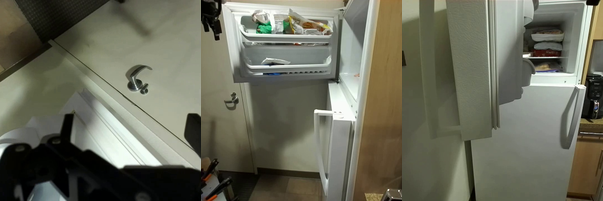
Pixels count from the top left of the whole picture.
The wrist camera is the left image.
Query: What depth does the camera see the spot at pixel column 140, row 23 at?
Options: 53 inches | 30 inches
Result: 53 inches
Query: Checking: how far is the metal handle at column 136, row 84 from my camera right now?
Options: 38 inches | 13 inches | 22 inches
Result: 38 inches
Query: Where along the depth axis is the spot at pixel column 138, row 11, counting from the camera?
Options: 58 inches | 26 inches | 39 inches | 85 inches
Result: 58 inches
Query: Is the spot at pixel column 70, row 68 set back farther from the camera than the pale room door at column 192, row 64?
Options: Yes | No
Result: Yes
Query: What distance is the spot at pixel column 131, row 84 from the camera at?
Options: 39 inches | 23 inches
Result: 39 inches
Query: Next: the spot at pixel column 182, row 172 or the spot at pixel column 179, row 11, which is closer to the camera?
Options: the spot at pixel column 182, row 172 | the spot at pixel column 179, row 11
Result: the spot at pixel column 182, row 172
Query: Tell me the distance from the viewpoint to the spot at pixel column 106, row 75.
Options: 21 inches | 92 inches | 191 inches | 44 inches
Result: 44 inches
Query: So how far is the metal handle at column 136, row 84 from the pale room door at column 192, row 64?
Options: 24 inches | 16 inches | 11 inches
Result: 11 inches
